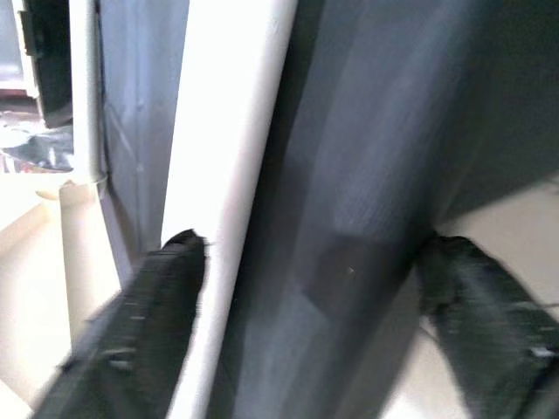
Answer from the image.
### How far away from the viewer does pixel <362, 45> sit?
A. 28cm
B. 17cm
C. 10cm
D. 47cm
C

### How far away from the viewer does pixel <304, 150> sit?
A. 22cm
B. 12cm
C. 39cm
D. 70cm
B

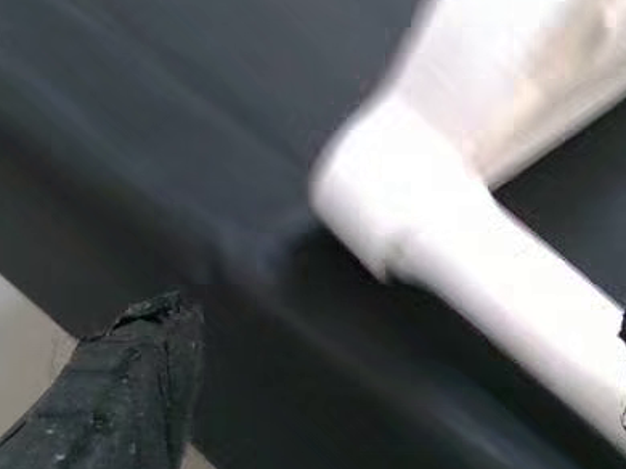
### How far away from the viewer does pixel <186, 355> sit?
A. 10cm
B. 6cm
A

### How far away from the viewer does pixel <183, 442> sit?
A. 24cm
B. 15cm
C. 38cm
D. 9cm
D

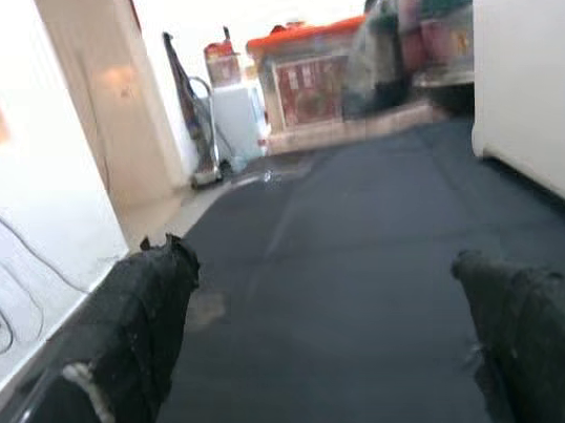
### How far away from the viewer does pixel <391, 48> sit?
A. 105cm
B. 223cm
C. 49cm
A

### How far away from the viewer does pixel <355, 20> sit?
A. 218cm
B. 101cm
B

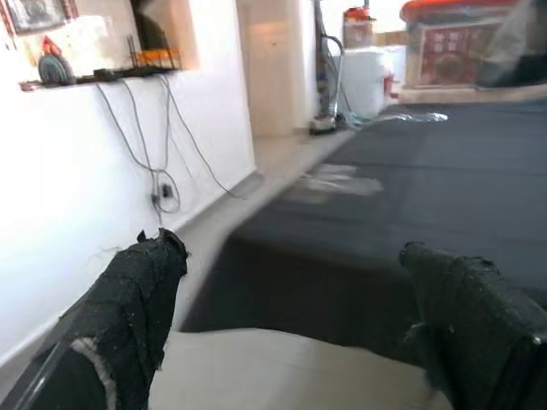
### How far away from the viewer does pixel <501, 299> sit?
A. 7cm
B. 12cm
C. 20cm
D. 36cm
A

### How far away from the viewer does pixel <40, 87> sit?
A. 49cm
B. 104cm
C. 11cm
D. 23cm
B

